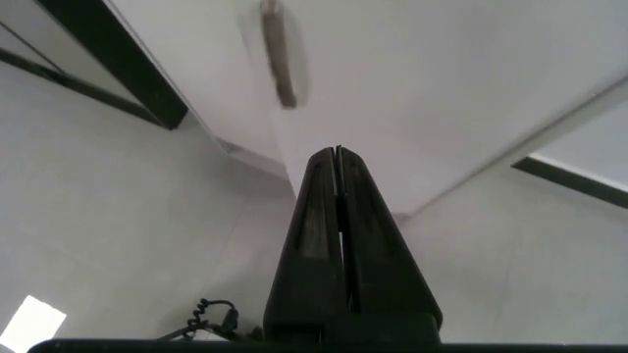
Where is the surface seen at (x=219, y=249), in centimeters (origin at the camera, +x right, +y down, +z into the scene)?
(-26.8, 21.7, 92.4)

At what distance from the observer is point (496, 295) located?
0.833m

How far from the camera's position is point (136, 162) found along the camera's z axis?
103.4cm

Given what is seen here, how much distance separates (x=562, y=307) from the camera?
2.663 feet

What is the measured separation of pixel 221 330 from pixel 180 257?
241 mm

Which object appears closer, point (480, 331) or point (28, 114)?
point (480, 331)

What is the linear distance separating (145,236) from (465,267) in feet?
3.014

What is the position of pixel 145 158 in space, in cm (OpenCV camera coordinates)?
(-54.0, -5.3, 103.5)

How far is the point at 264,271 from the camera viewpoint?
0.896 meters

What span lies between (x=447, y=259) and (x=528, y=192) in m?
0.310

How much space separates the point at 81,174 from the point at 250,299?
69.8cm

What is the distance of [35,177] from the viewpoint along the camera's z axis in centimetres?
104.6

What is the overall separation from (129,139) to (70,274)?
1.446 ft

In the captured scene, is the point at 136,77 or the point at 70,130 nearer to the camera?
the point at 136,77

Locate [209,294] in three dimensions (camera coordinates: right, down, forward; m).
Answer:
(-0.284, 0.333, 0.882)

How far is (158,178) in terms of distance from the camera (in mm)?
1012

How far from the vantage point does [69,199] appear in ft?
3.313

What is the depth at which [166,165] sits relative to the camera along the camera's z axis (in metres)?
1.023

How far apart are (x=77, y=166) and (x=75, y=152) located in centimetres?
5.3

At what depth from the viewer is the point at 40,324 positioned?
89.7 centimetres
